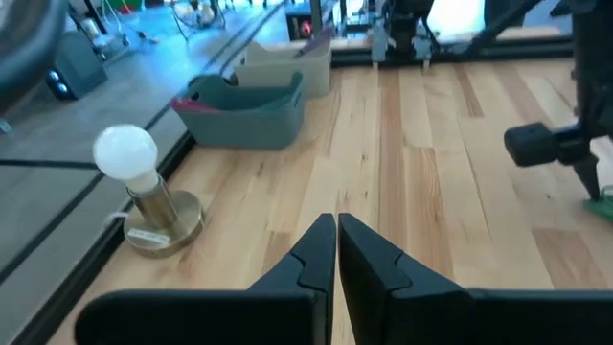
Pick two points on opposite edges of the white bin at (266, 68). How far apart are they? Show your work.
Real size ≈ 18.4 cm
Opposite edges: (234, 69), (329, 69)
Apparent size = 329 - 234 = 95 px
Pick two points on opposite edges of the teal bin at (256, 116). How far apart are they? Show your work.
Real size ≈ 20.0 cm
Opposite edges: (178, 113), (303, 110)
Apparent size = √((303 - 178)² + (113 - 110)²) = 125 px
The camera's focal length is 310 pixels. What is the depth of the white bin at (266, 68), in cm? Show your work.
Distance from the camera = focal length × real size / apparent size = 310 × 18.4 / 95 = 60.0 cm
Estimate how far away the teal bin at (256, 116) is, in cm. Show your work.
Distance from the camera = focal length × real size / apparent size = 310 × 20.0 / 125 = 49.6 cm
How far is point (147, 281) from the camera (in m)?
0.362
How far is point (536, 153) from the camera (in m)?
0.335
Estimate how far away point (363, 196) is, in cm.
41.7
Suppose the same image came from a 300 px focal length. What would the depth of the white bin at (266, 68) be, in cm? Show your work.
Distance from the camera = focal length × real size / apparent size = 300 × 18.4 / 95 = 58.1 cm
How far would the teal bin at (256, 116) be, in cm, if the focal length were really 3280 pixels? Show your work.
Distance from the camera = focal length × real size / apparent size = 3280 × 20.0 / 125 = 524.8 cm
